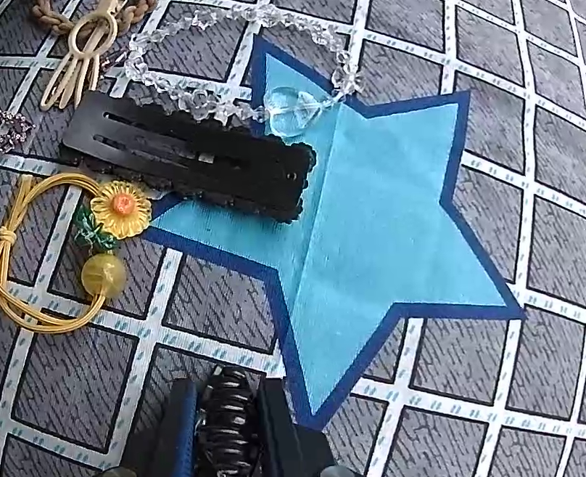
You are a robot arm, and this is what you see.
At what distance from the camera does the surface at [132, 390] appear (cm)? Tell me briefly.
The camera sees the surface at [132, 390] at a depth of 12.1cm.

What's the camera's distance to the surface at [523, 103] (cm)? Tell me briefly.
The z-distance from the camera to the surface at [523, 103] is 16.8cm.

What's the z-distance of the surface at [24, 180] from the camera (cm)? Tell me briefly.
The range from the camera to the surface at [24, 180] is 12.1cm.

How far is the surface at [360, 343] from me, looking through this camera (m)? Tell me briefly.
Seen from the camera, the surface at [360, 343] lies at a depth of 0.134m.

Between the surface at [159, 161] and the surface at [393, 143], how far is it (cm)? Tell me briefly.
Going straight from the surface at [393, 143] to the surface at [159, 161] covers 8.0cm.

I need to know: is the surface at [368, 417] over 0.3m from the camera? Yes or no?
no

